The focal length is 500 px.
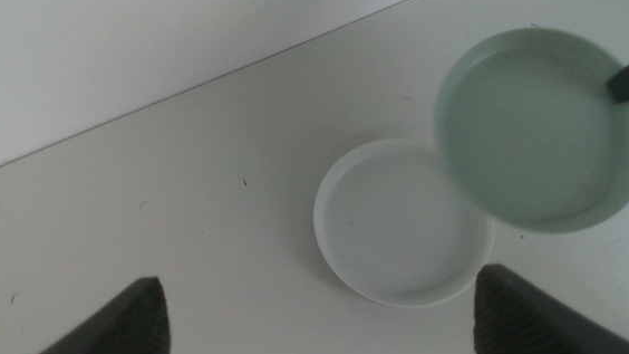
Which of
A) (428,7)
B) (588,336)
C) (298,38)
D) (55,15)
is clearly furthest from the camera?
(428,7)

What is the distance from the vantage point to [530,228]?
393mm

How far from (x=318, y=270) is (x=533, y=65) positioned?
0.284 meters

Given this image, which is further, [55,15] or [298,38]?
[298,38]

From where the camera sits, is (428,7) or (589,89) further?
(428,7)

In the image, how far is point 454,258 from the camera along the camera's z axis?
53.8 cm

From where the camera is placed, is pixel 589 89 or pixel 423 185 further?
pixel 423 185

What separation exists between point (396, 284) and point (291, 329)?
11.8 cm

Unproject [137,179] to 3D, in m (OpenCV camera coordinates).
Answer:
(-0.203, 0.003, 0.579)

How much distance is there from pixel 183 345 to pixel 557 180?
372 mm

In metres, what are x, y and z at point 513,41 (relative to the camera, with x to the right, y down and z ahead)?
(0.168, -0.114, 0.431)

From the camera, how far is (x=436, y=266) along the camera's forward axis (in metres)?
0.537

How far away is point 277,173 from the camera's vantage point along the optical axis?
0.592 meters

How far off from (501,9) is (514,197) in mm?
419

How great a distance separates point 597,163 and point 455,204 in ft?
0.589

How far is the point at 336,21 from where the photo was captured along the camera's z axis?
2.155 ft

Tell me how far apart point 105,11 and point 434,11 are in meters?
0.444

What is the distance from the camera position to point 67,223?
552 millimetres

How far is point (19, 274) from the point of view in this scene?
52.5 cm

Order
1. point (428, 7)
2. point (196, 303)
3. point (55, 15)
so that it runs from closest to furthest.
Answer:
point (55, 15) < point (196, 303) < point (428, 7)

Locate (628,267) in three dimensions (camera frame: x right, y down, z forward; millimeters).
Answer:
(330, 95, 537)

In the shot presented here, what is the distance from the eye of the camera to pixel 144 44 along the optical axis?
528 millimetres

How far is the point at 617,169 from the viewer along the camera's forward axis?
16.11 inches
